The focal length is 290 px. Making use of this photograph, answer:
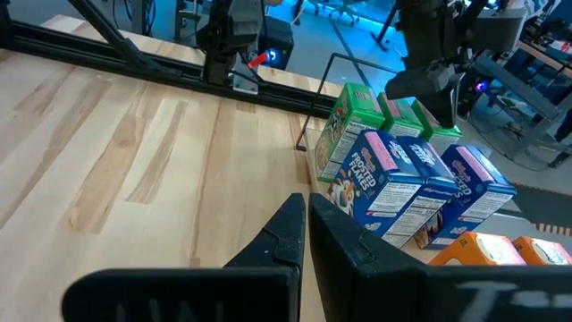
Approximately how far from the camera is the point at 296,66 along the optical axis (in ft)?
9.009

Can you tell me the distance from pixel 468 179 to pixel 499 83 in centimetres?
384.9

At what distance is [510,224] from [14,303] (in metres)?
2.515

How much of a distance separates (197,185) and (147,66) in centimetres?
27.8

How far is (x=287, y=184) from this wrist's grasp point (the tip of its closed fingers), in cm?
34.4

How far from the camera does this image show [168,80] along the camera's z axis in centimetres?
55.1

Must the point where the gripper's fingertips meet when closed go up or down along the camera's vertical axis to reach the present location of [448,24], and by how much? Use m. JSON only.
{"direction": "up", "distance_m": 0.159}

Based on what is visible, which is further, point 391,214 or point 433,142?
point 433,142

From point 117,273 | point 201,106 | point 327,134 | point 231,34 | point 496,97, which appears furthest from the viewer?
point 496,97

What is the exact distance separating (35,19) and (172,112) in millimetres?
372

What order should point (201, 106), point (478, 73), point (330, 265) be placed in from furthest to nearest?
point (478, 73)
point (201, 106)
point (330, 265)

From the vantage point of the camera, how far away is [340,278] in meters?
0.067

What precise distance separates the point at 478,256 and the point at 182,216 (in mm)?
308

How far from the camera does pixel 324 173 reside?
406 millimetres

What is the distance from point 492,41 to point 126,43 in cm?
53.8

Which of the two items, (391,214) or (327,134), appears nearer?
(391,214)

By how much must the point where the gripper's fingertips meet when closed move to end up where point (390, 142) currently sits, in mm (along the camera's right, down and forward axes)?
(97, -34, 186)

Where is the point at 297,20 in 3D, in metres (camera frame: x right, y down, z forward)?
(0.165, -1.828, 3.833)

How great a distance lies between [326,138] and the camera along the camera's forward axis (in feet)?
1.379

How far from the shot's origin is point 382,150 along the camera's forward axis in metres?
0.281

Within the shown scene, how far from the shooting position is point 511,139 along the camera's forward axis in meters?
3.162

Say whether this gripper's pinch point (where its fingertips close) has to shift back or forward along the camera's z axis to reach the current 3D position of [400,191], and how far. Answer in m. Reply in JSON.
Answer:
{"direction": "forward", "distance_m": 0.163}

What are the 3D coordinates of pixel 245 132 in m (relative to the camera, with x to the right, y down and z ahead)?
(-0.070, -0.045, 0.518)

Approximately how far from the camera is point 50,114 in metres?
0.417

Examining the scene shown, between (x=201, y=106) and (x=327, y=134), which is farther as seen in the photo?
(x=201, y=106)

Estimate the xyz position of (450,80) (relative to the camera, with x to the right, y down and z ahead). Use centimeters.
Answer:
(18.5, -8.7, 32.1)

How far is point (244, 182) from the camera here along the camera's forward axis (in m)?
0.431
